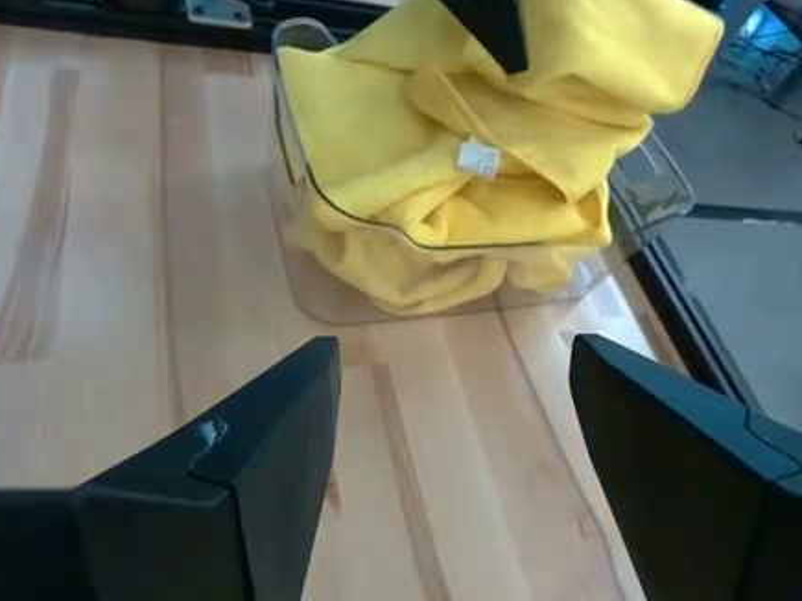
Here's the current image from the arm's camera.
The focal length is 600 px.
Measured sideways from the fingers, the position of the yellow towel at (424, 231) is 0.006m left.
The forward offset of the yellow towel at (424, 231) from the gripper's fingertips along the tool axis is 0.205m.
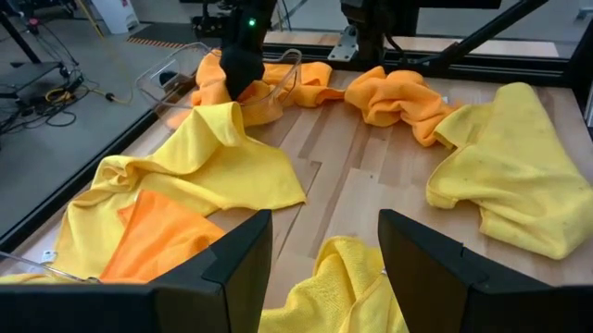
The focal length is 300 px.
Measured sideways from the fingers, the position of the soft orange microfiber towel at (394, 97) is 0.137m right.
The forward offset of the soft orange microfiber towel at (394, 97) from the gripper's fingertips along the tool axis is 0.383m.
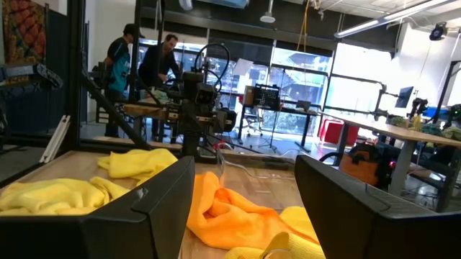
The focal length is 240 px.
Measured sideways from the fingers, the position of the yellow towel at (293, 247) is 0.055m right.
The forward offset of the yellow towel at (293, 247) from the gripper's fingertips along the tool axis is 0.086m.
